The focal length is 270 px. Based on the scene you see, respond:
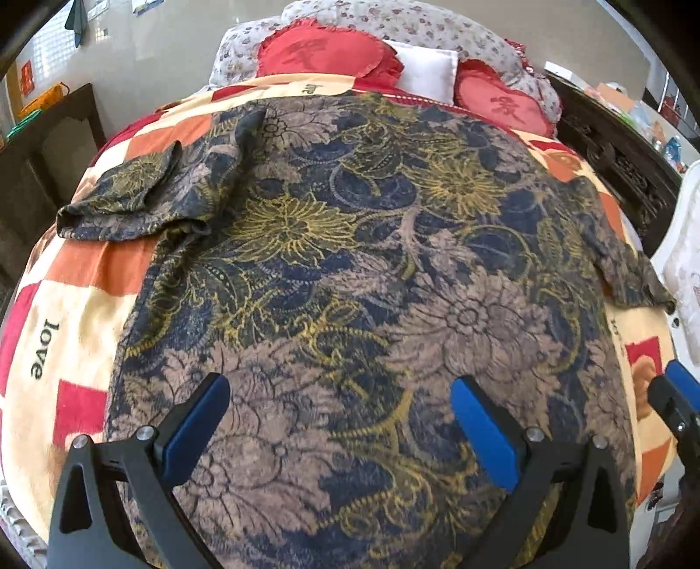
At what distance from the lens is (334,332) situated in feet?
0.536

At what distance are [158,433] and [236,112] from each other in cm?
31.1

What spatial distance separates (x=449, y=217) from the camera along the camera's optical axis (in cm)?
22.1

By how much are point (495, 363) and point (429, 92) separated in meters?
0.773

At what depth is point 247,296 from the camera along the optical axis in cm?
17.5

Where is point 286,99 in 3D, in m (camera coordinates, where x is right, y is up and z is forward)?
(-0.063, 0.237, 0.250)

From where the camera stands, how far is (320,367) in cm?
15.2

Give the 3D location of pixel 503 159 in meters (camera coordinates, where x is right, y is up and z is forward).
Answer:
(0.189, 0.159, 0.235)

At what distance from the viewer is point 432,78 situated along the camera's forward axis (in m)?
0.550

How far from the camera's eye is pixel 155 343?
149mm

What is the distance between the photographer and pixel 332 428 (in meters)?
0.134

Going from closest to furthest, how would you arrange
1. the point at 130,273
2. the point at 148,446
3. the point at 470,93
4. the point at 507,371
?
1. the point at 148,446
2. the point at 507,371
3. the point at 130,273
4. the point at 470,93

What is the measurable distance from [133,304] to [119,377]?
0.187 ft

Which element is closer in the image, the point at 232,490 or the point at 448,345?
the point at 232,490

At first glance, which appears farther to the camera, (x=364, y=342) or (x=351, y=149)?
(x=351, y=149)

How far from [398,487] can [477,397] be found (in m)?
0.072

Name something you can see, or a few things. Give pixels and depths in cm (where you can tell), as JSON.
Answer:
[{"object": "patchwork quilt", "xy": [75, 315]}, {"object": "floral-print short-sleeved shirt", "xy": [350, 272], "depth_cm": 18.6}, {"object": "white pillow", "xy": [427, 70]}]

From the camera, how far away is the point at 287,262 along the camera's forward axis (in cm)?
19.0
